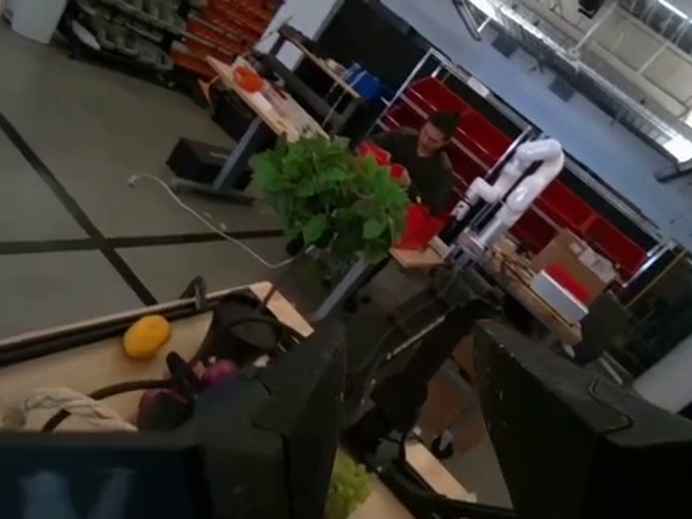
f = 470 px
**Is it the surface at <232, 126> or the surface at <289, 420> that's farther from the camera? Tell me briefly.**
The surface at <232, 126>, by depth.

**depth check: the surface at <485, 270> vs the surface at <302, 466>, which is farther
Tell me briefly.**
That would be the surface at <485, 270>.

**How far away does the surface at <329, 52> sit from the point where this was shot? Tell me briefly.**
Its depth is about 5.40 m.

**Judge whether the surface at <490, 144> lies more than 2 m away from the camera. (yes/no)**
yes

**Estimate depth: the surface at <261, 30>. Tell me briefly.**
Somewhere near 5.07 m.

**how far the surface at <289, 420> from the surface at <485, 270>
Tell me briefly.**
It's about 2.46 m.

